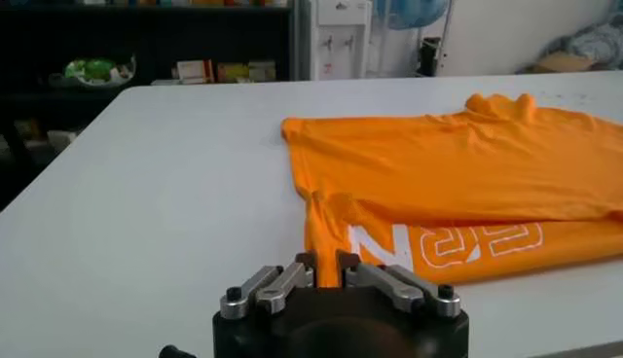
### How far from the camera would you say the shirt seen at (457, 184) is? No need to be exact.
Around 37 centimetres.

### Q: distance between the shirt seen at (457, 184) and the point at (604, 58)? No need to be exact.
About 240 centimetres, straight-line.

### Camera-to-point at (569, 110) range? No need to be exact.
Its depth is about 58 centimetres.

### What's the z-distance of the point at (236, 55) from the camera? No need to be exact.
177 centimetres, roughly.

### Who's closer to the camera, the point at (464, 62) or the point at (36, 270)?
The point at (36, 270) is closest.

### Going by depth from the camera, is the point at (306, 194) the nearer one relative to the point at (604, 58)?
yep

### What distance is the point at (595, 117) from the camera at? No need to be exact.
I'd estimate 54 centimetres.

